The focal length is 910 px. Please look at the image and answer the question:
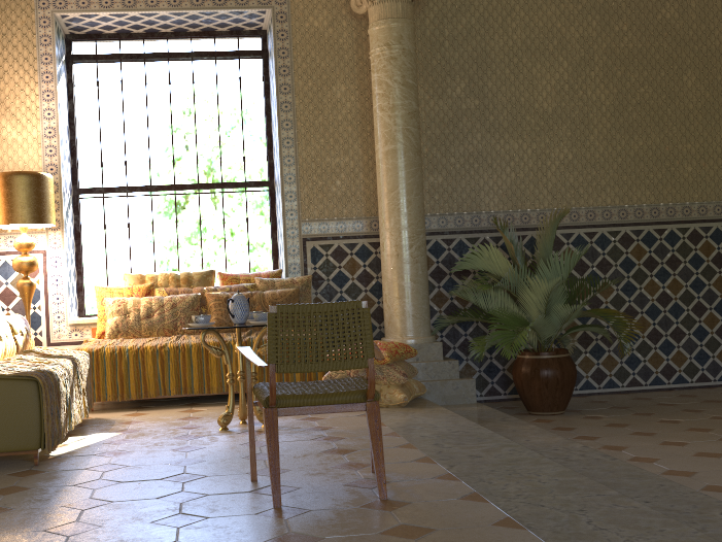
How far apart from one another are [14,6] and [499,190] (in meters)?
6.75

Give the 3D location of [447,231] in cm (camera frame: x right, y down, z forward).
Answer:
(115, -53, 1229)

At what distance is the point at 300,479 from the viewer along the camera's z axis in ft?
20.2

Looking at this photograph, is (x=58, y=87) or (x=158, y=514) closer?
(x=158, y=514)

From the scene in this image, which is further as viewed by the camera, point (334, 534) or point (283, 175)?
point (283, 175)

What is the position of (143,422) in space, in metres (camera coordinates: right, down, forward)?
(-2.21, 1.54, 9.13)

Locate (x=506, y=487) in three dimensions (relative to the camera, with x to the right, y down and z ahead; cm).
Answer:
(89, 134, 571)

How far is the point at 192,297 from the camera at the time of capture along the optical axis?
11.0 m

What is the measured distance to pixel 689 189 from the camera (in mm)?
12880

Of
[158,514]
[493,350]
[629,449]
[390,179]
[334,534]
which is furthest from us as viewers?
[493,350]

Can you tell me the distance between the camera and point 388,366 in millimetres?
9655

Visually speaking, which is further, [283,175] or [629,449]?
[283,175]

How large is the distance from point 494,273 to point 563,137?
2.52m

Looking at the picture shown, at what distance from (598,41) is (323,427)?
722 centimetres

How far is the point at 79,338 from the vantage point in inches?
450

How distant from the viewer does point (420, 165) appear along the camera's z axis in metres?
11.4

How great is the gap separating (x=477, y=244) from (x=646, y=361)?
2.83 m

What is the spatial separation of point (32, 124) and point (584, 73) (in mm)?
7378

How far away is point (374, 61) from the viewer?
1141 centimetres

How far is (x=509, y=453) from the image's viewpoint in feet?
22.4

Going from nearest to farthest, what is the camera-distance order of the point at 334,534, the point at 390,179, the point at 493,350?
the point at 334,534 → the point at 390,179 → the point at 493,350

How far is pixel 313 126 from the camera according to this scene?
39.4ft

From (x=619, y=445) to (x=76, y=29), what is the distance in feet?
28.6
